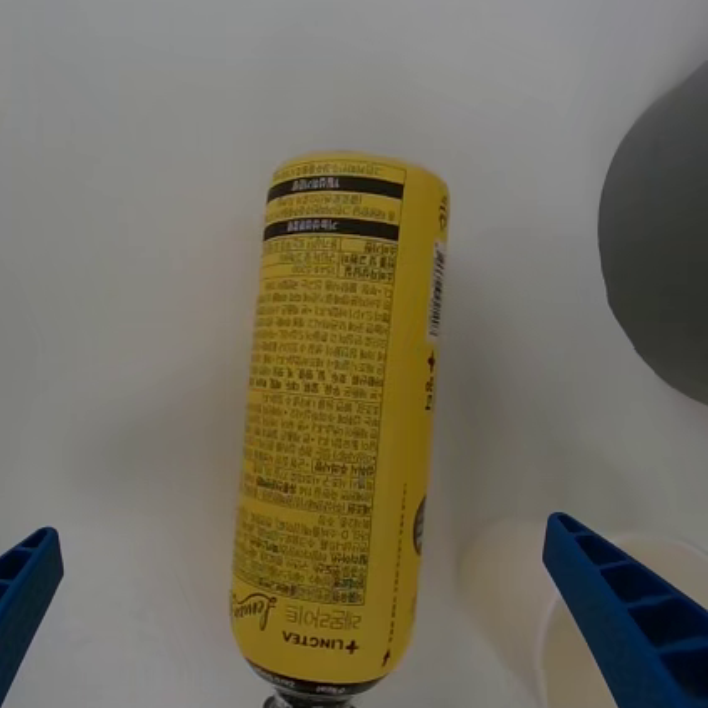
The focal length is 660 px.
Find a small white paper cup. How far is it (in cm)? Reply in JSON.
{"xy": [578, 692], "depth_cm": 19.0}
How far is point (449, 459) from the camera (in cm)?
26.8
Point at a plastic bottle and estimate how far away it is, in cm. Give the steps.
Pixel: (345, 482)
Opposite edges: (242, 470), (427, 487)
Span in the image = √((427 − 242)² + (487 − 470)²) = 186 px
Real span ≈ 6.0 cm
Distance from the camera = focal length × real span / span in the image = 660 × 6.0 / 186 = 21.3 cm
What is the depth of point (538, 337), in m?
0.28
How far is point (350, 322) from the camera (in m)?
0.20
